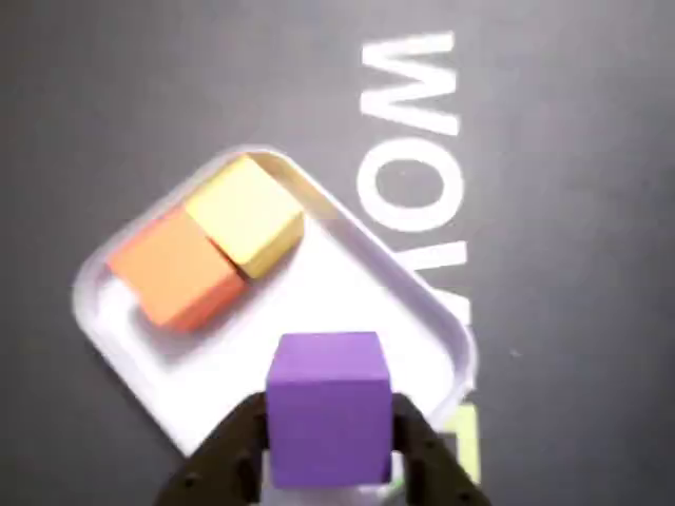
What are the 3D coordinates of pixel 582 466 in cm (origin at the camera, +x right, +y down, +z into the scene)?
(7.2, 6.1, 10.6)

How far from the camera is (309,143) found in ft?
0.41

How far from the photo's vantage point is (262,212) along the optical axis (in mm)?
95

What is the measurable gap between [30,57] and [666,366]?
0.778 feet

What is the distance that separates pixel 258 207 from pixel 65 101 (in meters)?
0.09

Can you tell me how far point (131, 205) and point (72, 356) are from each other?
4.8cm

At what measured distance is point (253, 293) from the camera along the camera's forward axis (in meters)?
0.11

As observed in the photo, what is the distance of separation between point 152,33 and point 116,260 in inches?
3.65

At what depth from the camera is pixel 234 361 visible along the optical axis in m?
0.10

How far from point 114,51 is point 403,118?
0.342ft

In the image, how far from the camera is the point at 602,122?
0.430 ft

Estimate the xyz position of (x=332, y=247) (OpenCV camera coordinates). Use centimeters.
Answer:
(-0.1, -0.3, 11.4)

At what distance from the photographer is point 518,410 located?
107 mm

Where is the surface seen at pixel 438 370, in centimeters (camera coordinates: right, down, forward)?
(3.0, 3.3, 10.7)

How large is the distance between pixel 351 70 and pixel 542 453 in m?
0.14

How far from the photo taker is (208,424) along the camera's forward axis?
3.86 inches

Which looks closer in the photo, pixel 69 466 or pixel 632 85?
pixel 69 466

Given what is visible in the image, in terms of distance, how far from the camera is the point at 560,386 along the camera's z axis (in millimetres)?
110

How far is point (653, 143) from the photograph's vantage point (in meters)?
0.13
